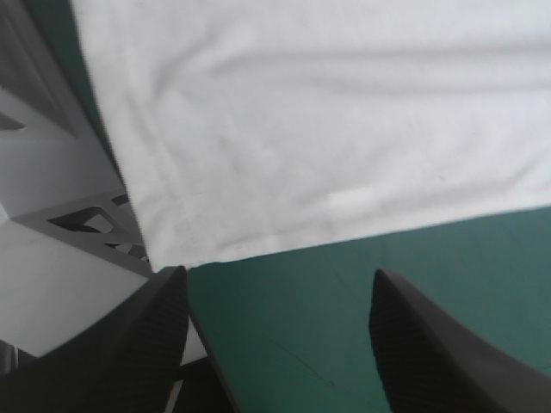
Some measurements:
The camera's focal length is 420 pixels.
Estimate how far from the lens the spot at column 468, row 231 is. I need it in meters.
0.193
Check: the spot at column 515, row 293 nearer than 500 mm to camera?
yes
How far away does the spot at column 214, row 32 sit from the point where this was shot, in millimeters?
177
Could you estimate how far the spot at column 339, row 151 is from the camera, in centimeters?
18.6
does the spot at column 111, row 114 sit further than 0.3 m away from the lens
no
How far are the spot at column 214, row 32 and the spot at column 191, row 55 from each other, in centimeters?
1.4
